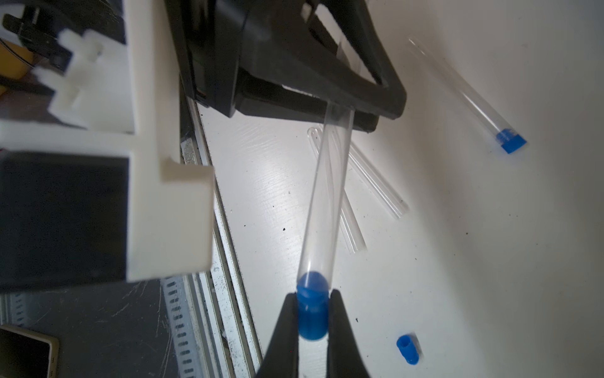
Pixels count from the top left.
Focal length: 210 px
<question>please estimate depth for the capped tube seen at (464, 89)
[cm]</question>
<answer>approx. 22.8 cm</answer>
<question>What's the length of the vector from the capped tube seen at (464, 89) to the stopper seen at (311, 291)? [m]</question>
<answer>approx. 0.258 m</answer>
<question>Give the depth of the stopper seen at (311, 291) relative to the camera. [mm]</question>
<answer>approx. 86 mm</answer>
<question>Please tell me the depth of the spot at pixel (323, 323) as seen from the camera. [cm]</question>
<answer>approx. 8.5 cm</answer>
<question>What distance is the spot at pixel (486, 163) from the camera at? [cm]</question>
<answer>approx. 21.7 cm</answer>
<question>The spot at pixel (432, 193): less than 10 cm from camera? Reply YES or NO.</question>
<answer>NO</answer>
